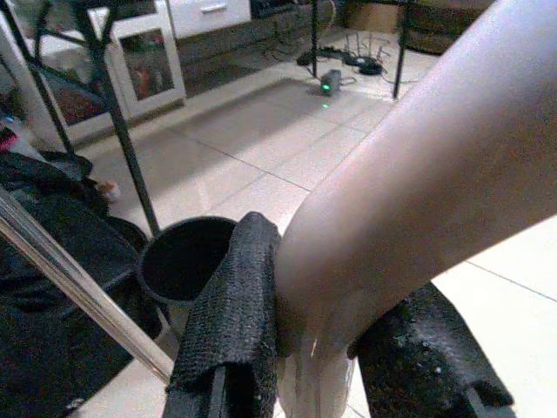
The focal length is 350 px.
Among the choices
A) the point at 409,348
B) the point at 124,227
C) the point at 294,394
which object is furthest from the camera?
the point at 124,227

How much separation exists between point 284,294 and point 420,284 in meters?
0.024

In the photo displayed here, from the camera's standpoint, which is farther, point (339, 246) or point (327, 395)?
point (327, 395)

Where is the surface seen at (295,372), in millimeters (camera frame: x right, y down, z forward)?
(4, 34, 73)

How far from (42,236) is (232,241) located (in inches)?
6.74

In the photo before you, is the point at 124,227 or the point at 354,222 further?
the point at 124,227

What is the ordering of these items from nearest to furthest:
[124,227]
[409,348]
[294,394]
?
[409,348] < [294,394] < [124,227]

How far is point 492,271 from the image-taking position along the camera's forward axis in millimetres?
931

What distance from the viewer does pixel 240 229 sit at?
78mm

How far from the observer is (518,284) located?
89.5 cm

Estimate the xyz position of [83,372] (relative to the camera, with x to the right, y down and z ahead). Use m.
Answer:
(-0.385, 0.329, 0.700)

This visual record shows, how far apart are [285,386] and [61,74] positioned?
117.1 centimetres

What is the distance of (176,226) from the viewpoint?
2.578 feet

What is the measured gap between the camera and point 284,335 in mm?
69

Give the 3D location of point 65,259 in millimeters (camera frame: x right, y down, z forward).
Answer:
(-124, 31, 205)

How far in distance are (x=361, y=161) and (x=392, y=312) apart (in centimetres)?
2.6

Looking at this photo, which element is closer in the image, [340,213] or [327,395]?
[340,213]

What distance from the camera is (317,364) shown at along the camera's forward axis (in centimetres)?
7.4

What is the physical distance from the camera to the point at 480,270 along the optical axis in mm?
935

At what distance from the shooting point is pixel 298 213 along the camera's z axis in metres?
0.067

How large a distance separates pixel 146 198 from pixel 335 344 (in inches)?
38.09

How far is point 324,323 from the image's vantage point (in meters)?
0.066

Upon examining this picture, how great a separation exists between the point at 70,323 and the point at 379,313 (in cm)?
72.5
